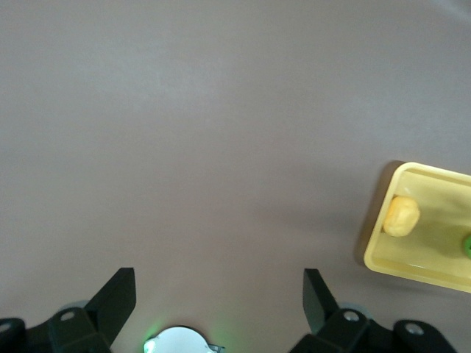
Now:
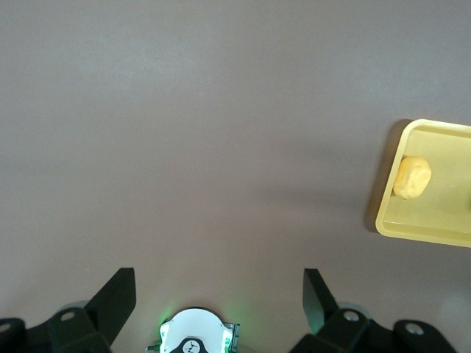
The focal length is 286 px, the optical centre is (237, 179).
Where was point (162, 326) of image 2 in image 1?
[146, 342]
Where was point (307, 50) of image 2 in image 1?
[310, 89]
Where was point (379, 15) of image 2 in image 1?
[378, 64]
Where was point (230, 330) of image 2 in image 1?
[214, 352]
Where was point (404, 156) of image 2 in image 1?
[395, 195]
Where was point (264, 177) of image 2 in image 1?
[260, 204]
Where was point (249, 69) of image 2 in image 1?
[254, 102]
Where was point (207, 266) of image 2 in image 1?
[197, 285]
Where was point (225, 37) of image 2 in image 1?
[235, 71]
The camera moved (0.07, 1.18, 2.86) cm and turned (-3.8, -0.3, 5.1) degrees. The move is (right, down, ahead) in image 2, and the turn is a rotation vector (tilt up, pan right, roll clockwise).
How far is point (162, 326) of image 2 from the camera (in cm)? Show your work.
Match in image 1: (146, 342)
Lens distortion: small
Without the rotation = (146, 342) rotated by (3.8, 0.3, -5.1) degrees = (164, 325)
Disparity in x = 164 − 162 = 2 px, too small to triangulate
Depth by eye ≈ 72.4 cm
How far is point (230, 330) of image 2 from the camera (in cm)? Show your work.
Match in image 1: (214, 352)
Lens distortion: small
Without the rotation = (214, 352) rotated by (3.8, 0.3, -5.1) degrees = (230, 328)
Disparity in y = 328 − 330 = -2 px, too small to triangulate
Depth by eye ≈ 73.2 cm
